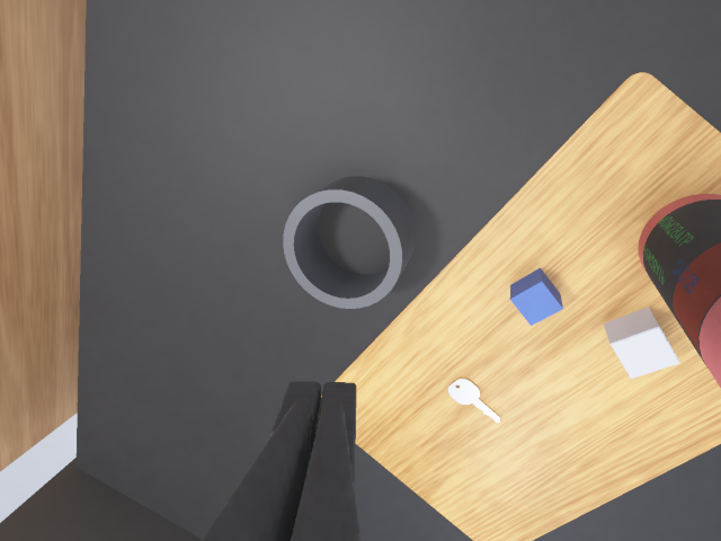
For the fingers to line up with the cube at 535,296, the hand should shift 5.3 inches to the right.
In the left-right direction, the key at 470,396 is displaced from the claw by 4.2 inches to the right.
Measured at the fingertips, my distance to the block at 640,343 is 10.8 inches.
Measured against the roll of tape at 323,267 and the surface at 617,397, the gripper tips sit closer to the roll of tape at 323,267.
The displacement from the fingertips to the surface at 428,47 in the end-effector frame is 2.2 inches to the right, 5.9 inches up and 8.6 inches forward.
